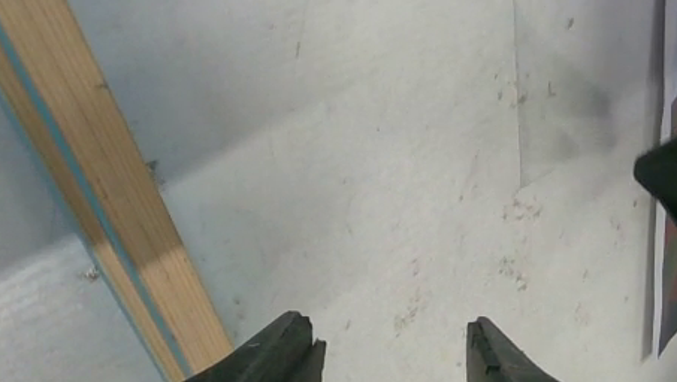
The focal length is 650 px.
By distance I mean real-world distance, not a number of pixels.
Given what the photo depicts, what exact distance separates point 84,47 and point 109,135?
0.02 m

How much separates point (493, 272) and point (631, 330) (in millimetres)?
170

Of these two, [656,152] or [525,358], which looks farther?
[656,152]

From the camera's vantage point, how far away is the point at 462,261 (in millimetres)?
279

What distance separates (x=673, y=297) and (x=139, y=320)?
0.38m

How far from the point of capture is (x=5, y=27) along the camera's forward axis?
14.2cm

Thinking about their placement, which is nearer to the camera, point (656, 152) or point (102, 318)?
point (102, 318)

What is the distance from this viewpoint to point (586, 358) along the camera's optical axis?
37.5cm

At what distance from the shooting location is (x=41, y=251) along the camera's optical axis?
17.6 cm

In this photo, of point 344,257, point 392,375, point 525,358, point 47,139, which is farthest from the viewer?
point 392,375

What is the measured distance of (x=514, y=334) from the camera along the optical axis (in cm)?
32.1

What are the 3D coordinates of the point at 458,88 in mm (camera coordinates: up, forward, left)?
(39, 250, -47)

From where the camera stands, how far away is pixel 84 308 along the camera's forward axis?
0.19m

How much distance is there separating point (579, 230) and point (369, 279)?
14.2 cm

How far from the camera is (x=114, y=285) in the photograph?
186 mm

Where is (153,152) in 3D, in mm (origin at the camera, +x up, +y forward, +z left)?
(10, 187, 51)

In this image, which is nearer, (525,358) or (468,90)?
(525,358)

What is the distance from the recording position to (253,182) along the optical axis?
0.683 ft

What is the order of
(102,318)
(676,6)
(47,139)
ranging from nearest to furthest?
(47,139) < (102,318) < (676,6)

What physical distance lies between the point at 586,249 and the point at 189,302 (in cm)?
23.6

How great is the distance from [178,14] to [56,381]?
107mm

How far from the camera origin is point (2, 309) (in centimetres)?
17.4

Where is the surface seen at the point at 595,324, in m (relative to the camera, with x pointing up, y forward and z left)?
(-0.080, 0.370, -0.155)
